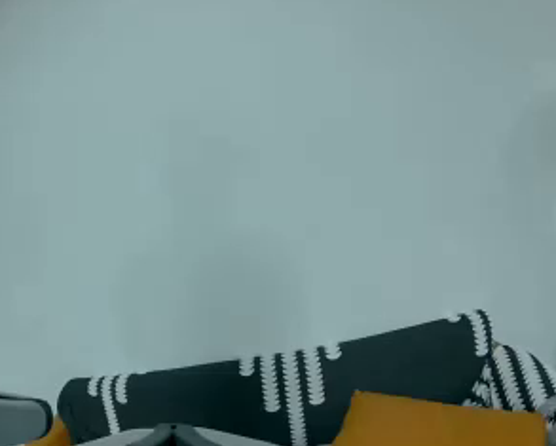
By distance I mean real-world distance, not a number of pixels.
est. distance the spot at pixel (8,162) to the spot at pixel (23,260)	41.0 centimetres
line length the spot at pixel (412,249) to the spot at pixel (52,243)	120.1 centimetres
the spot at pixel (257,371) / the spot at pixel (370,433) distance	36.9 centimetres
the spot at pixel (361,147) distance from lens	86.4 centimetres
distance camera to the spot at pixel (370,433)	61.8 centimetres
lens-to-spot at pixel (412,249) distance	88.1 centimetres
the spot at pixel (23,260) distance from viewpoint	80.6 centimetres
